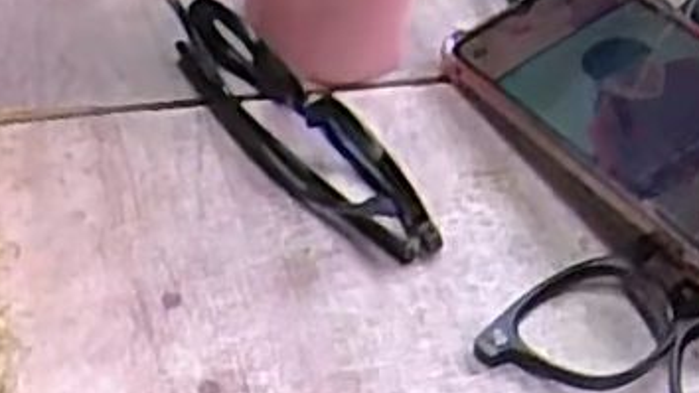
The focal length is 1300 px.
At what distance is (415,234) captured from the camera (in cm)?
43.6

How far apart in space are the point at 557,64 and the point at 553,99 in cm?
2.0

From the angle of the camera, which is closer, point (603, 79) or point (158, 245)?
point (158, 245)

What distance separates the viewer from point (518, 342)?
0.408 metres

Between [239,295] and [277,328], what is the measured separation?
0.059 ft

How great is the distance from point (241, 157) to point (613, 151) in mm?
132

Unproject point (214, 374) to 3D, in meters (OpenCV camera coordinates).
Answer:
(-0.040, 0.053, 0.390)

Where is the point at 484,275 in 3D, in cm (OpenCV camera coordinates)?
(4.5, 2.6, 43.1)

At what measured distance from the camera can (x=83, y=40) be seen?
502mm

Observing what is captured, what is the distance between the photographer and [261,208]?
17.49 inches

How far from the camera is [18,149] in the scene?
1.498 feet

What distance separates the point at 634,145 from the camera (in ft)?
1.473

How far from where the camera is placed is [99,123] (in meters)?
0.467

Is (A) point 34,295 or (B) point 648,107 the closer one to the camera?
(A) point 34,295

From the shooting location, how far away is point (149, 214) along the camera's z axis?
437 mm

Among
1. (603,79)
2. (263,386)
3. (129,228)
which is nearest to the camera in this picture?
(263,386)

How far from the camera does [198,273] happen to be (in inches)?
16.50

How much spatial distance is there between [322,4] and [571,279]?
0.493 feet

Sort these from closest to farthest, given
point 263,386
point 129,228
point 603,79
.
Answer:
point 263,386 < point 129,228 < point 603,79

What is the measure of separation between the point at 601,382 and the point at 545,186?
91mm

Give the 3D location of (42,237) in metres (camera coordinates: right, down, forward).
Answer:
(-0.100, 0.013, 0.427)

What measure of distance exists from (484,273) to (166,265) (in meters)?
0.105

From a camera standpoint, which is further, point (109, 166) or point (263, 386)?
point (109, 166)
